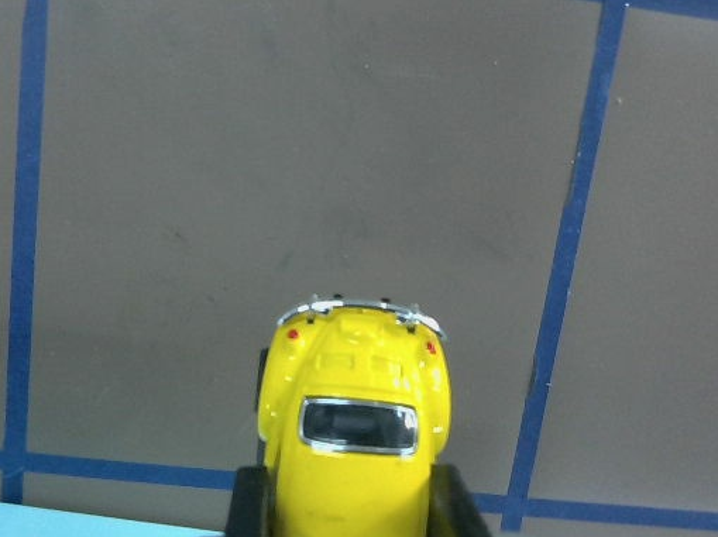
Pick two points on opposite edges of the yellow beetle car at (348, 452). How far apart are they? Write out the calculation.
Actual size ≈ 4.0 cm
Edge pixels: (264, 452), (437, 452)
Size in the image = 437 - 264 = 173 px
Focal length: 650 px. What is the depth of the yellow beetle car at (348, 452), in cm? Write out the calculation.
Distance from the camera = focal length · actual size / size in the image = 650 · 4.0 / 173 = 15.0 cm
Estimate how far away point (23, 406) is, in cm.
30.0
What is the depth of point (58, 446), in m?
0.304
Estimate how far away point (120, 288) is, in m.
0.291
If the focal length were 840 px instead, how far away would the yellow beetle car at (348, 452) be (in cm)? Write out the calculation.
Distance from the camera = focal length · actual size / size in the image = 840 · 4.0 / 173 = 19.4 cm
